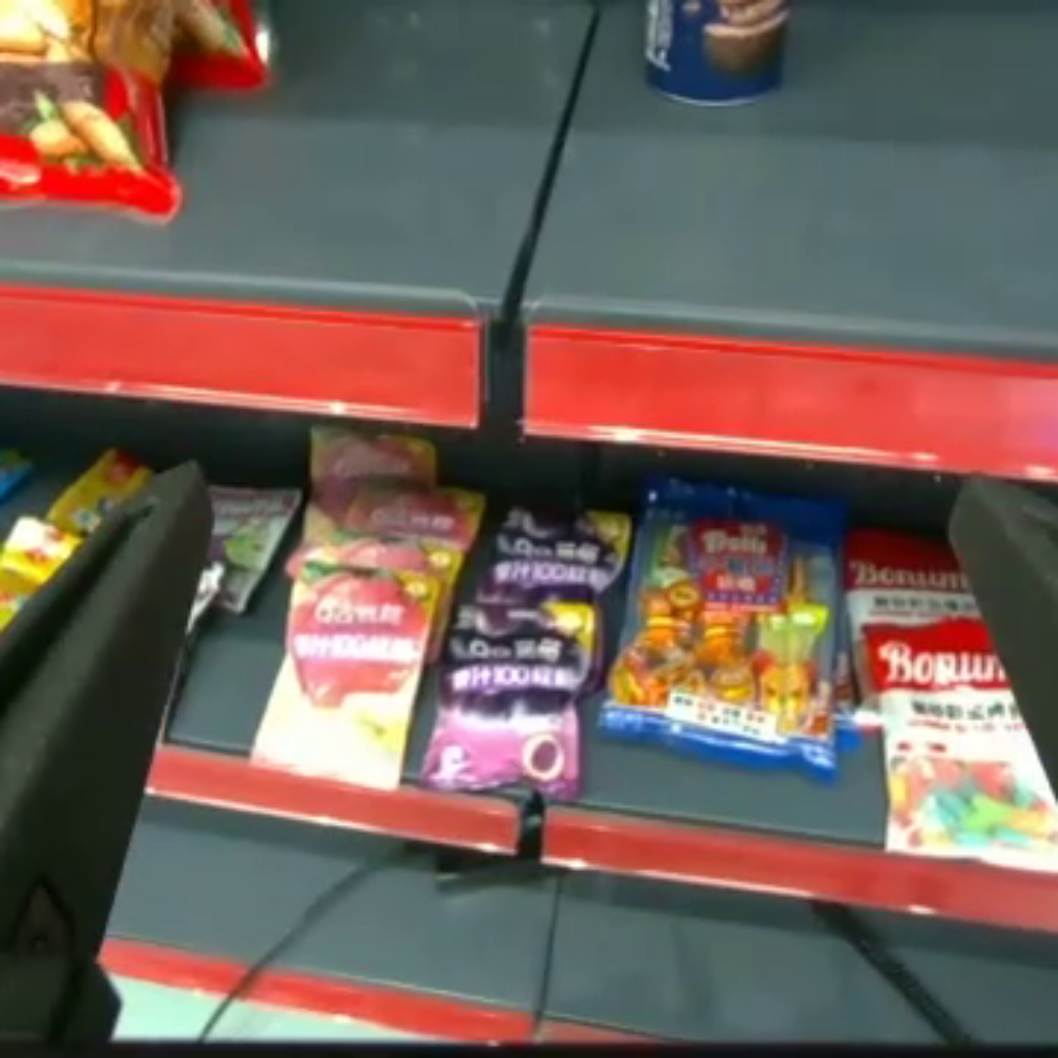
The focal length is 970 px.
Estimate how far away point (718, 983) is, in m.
0.972
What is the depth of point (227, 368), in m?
0.371
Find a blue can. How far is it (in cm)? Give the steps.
Pixel: (689, 69)
Opposite edges: (648, 52), (783, 52)
Size in the image = 783 − 648 = 135 px
Actual size ≈ 6.1 cm
Distance = focal length × actual size / size in the image = 970 × 6.1 / 135 = 43.8 cm
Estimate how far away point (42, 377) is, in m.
0.392
